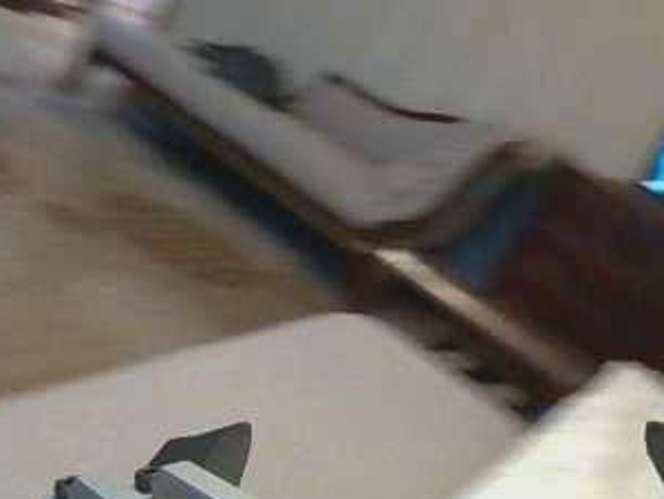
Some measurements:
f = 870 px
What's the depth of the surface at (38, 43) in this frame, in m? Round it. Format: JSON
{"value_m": 4.17}
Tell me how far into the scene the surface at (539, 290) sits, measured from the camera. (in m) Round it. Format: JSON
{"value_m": 3.06}
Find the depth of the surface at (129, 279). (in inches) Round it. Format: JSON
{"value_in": 93}
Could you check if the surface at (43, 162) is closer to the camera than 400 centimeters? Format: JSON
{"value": true}
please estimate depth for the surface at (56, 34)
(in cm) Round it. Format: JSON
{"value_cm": 450}
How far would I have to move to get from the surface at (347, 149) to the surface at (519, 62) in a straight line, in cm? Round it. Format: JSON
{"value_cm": 81}
